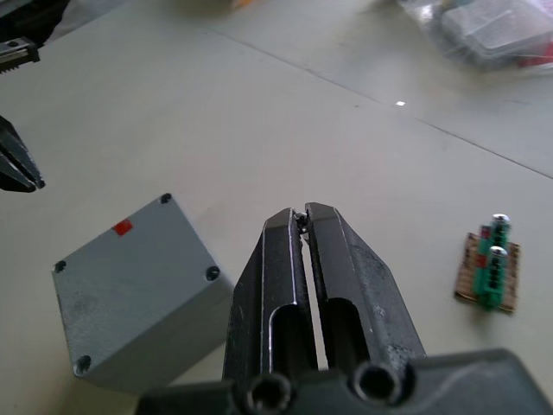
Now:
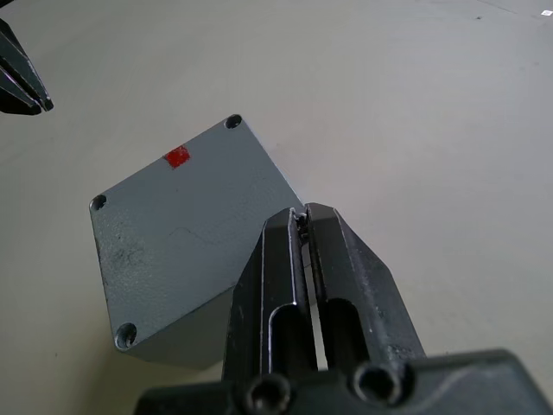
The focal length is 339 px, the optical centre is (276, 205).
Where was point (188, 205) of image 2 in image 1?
[118, 255]
